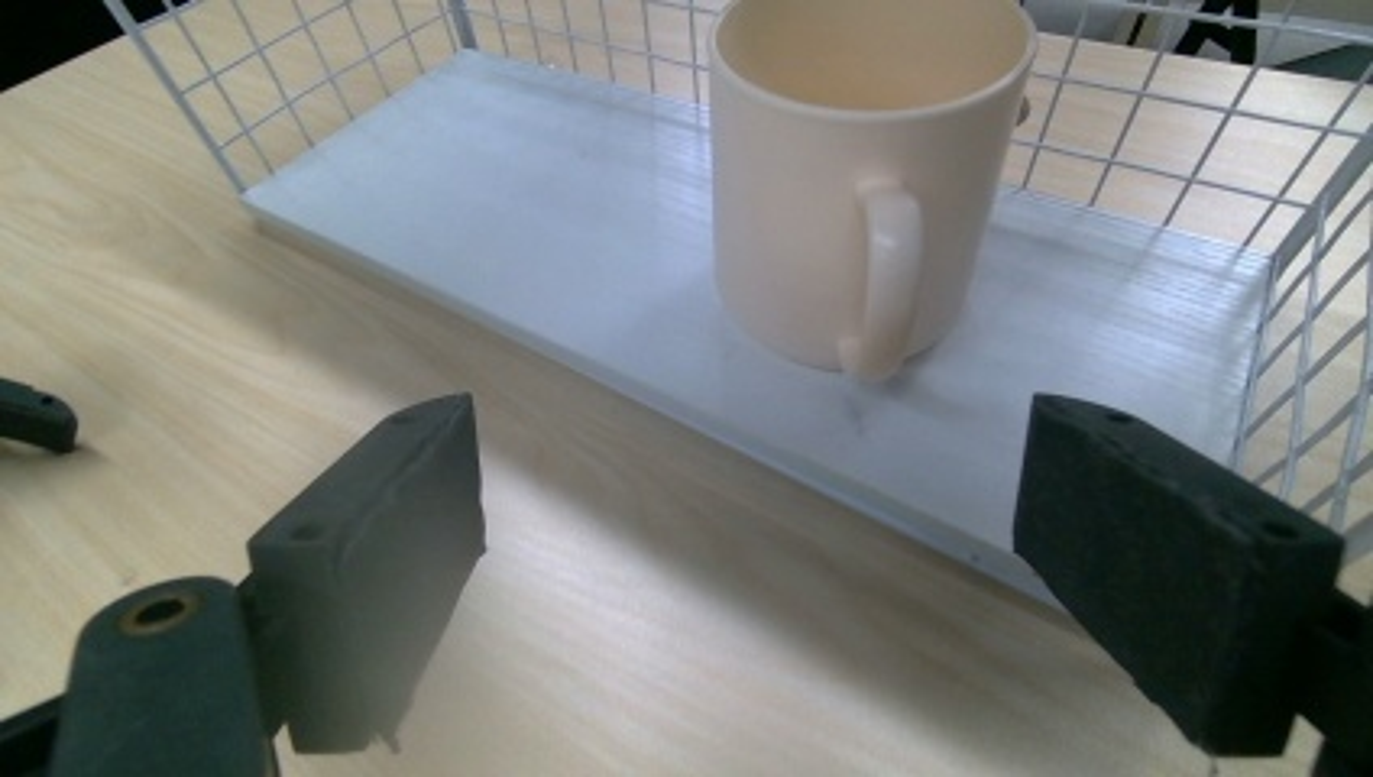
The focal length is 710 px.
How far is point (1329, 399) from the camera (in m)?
0.214
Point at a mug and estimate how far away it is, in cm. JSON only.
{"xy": [866, 89], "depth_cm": 22.6}
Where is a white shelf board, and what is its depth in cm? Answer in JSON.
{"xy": [513, 186], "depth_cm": 30.5}
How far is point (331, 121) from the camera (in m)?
0.389
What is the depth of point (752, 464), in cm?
22.5
